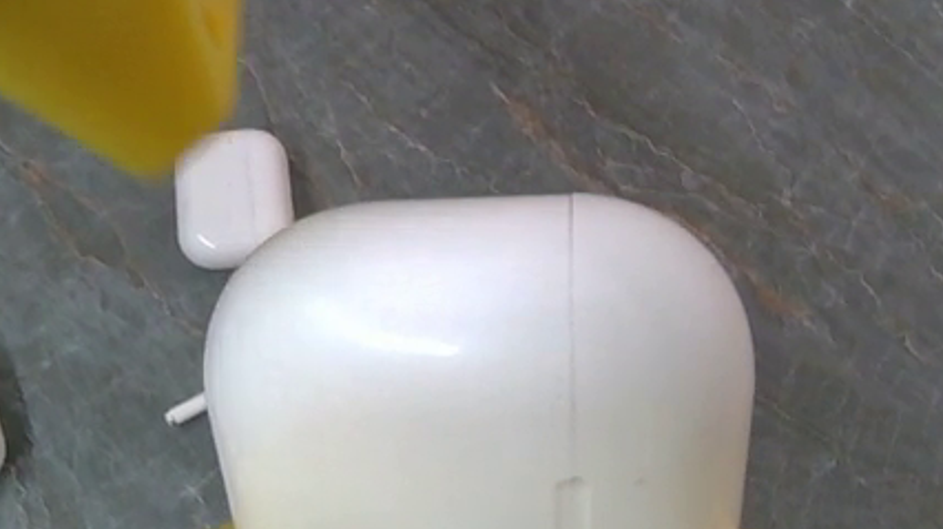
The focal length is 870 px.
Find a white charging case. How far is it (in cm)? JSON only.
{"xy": [481, 406], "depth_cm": 6.0}
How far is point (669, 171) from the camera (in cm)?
40.2
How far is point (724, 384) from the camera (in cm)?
6.3
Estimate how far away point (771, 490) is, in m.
0.34
